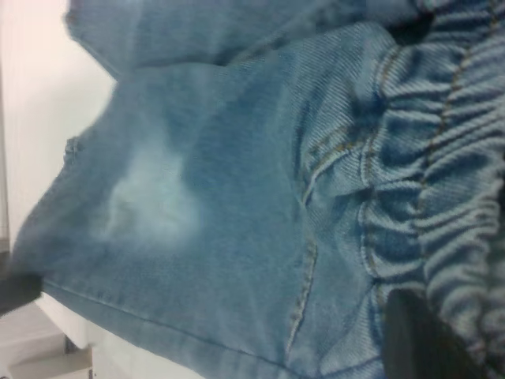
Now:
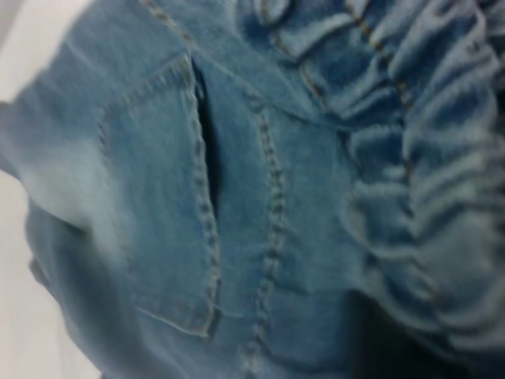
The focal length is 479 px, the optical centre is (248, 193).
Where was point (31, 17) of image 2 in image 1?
out of view
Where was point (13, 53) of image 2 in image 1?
out of view
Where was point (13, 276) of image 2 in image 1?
[56, 78]
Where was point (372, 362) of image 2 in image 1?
on the gripper
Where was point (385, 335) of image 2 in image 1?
on the gripper
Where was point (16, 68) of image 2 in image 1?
out of view
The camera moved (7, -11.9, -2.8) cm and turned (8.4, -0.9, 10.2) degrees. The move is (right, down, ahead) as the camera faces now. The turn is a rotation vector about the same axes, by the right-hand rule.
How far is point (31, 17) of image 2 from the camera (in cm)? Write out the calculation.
Same point in image 1: out of view, so can't triangulate
Depth by eye ≈ 44.8 cm
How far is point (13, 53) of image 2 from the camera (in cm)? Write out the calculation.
Same point in image 1: out of view, so can't triangulate
Depth by eye ≈ 50.5 cm
